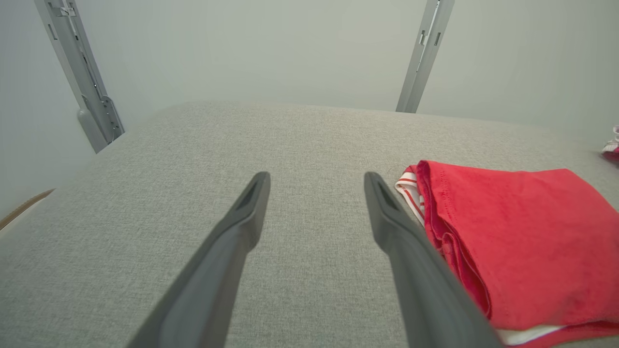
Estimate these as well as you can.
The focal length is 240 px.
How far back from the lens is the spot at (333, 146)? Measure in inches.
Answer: 13.2 inches.
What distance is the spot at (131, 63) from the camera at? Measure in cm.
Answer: 70.9 centimetres.
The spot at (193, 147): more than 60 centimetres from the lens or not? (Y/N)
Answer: N.
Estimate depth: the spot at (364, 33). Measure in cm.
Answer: 66.9 centimetres.
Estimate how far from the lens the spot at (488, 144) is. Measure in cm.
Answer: 38.3 centimetres.
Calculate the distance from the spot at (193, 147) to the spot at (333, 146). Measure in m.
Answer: 0.193 metres.
